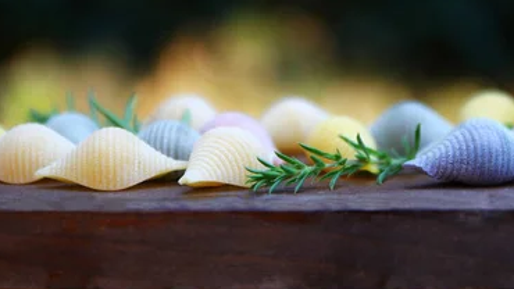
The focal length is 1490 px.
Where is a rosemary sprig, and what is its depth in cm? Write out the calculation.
Position in the image: (329, 166)
Edge pixels: (246, 179), (418, 149)
Size in the image = √((418 − 246)² + (179 − 149)²) = 175 px
Real size ≈ 4.6 cm
Distance from the camera = focal length × real size ÷ size in the image = 1490 × 4.6 ÷ 175 = 39.2 cm
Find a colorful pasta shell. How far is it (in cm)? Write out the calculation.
Position in the image: (111, 161)
Edge pixels: (38, 172), (185, 161)
Size in the image = √((185 − 38)² + (172 − 161)²) = 147 px
Real size ≈ 3.8 cm
Distance from the camera = focal length × real size ÷ size in the image = 1490 × 3.8 ÷ 147 = 38.5 cm
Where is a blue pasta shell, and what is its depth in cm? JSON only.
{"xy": [479, 156], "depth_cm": 38.0}
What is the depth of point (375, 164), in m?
0.398
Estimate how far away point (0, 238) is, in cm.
36.2
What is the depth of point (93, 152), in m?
0.386
